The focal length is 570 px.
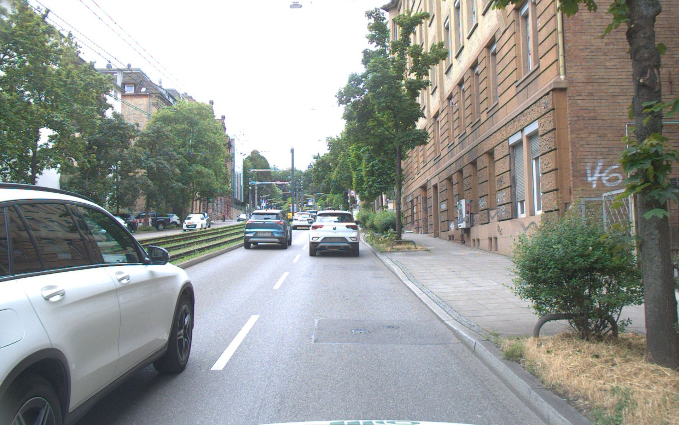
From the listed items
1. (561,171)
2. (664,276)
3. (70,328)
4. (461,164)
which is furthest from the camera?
(461,164)

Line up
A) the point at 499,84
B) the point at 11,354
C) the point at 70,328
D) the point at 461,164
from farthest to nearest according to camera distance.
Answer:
the point at 461,164 > the point at 499,84 > the point at 70,328 > the point at 11,354

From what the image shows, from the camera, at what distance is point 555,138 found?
43.7ft

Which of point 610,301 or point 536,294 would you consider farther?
point 536,294

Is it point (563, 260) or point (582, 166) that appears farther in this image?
point (582, 166)

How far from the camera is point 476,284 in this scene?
11.4 metres

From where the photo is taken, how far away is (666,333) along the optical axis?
14.6ft

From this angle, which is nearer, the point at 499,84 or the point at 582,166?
the point at 582,166

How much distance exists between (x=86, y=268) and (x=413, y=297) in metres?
7.25

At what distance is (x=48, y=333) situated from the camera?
2.90m

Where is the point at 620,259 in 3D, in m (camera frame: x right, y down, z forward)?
(2.53, 0.44, 5.23)

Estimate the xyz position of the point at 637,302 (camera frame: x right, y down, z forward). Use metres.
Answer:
(2.64, 0.80, 5.16)

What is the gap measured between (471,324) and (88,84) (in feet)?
101

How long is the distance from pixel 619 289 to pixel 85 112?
32819 mm

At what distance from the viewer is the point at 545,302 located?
592cm

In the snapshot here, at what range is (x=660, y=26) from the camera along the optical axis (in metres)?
4.69

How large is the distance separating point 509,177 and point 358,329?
10.6 meters

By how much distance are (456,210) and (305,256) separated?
7.57 m

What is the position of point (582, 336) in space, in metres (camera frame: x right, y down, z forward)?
(2.38, 1.21, 5.73)

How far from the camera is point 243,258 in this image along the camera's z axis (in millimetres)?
18609

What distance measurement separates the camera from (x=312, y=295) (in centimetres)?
1055

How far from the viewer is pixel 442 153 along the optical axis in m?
27.4

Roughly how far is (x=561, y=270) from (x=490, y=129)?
14.3 metres
